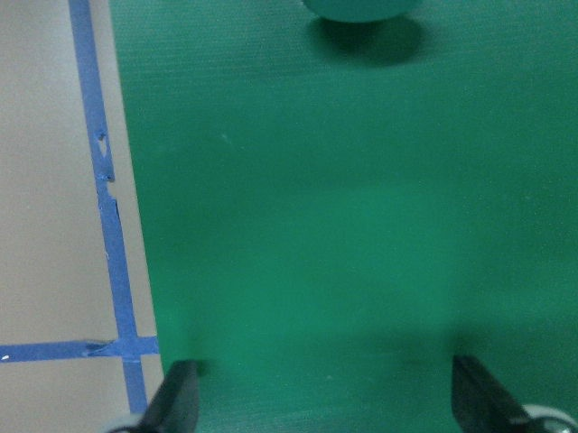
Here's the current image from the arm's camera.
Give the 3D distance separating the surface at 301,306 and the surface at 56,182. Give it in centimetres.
14.9 cm

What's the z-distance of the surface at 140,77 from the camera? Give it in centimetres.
13.6 cm

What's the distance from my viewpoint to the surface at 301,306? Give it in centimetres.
14.5 cm

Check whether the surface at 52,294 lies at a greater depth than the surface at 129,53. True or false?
true

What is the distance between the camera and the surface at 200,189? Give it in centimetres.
14.0 cm

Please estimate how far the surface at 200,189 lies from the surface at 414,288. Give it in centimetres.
8.0 cm

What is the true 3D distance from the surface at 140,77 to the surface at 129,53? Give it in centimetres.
0.8 cm

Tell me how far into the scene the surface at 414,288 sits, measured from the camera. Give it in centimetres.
14.4 cm

